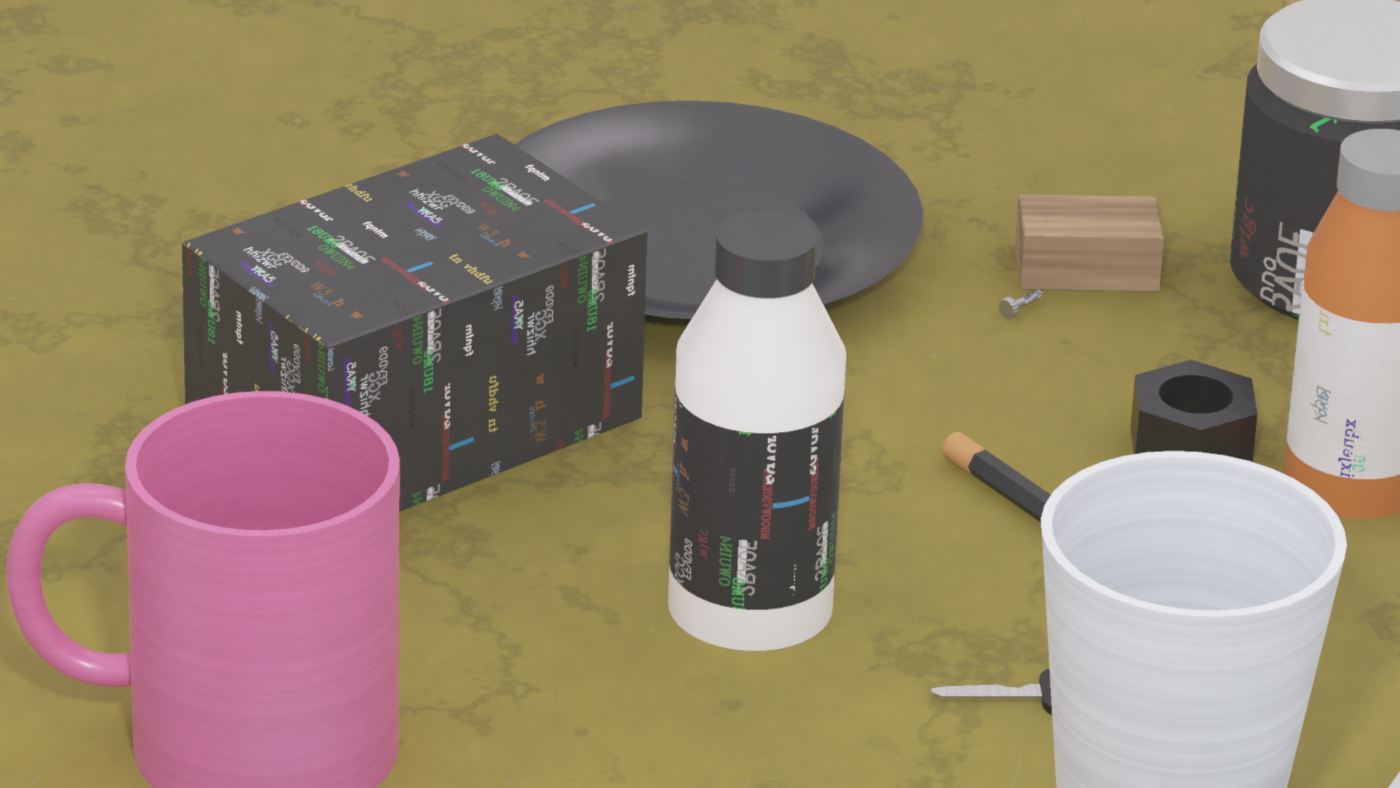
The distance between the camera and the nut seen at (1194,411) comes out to 1.8 meters.
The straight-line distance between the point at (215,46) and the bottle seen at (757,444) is 0.4 meters.
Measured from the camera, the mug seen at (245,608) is 1.5 meters away.
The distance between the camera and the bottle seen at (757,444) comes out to 1.6 meters.
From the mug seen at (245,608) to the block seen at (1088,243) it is 0.4 meters.
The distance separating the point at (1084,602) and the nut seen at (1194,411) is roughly 0.3 meters.
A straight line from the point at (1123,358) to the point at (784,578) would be 0.2 meters long.
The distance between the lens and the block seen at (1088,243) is 1.8 meters.
